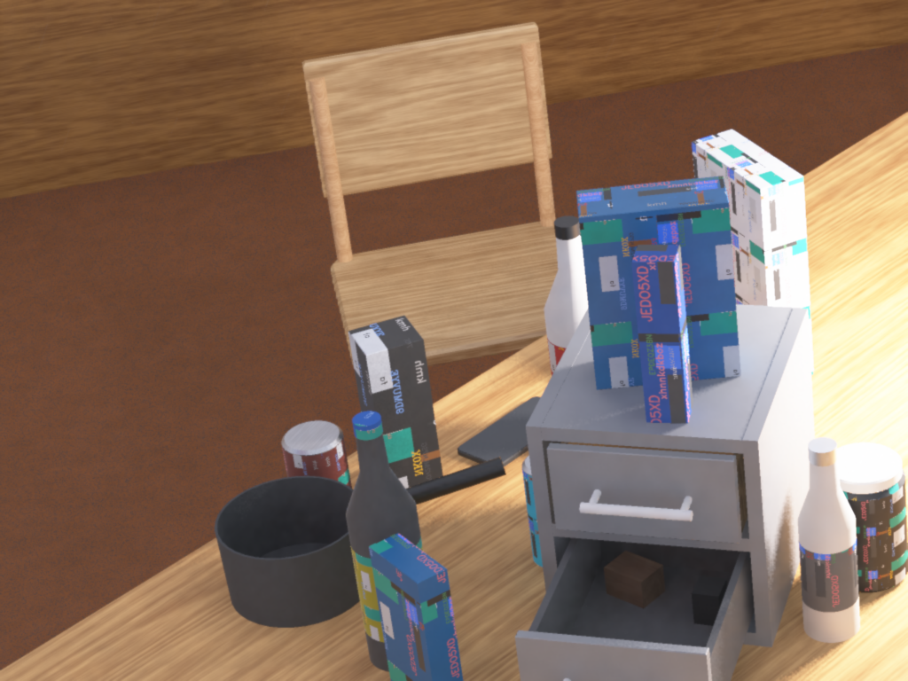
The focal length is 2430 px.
How far are the jar seen at x=876, y=512 and the box seen at x=703, y=270 from each other?
A. 33 cm
B. 68 cm

A

Could you check if point x=91, y=118 is closer to the camera than 1000 cm?
A. Yes
B. No

A

The box seen at x=703, y=270 — depth?
A. 131 cm
B. 252 cm
C. 488 cm

B

Could you estimate how far the jar seen at x=876, y=512 is from the camera?
A. 260 cm
B. 572 cm
C. 386 cm

A

Is it the case that point x=403, y=671 lies farther from the camera than point x=877, y=298?
A. No
B. Yes

A

distance from camera to the pot seen at x=301, y=529?
A. 286 cm
B. 579 cm
C. 1171 cm
D. 141 cm

A

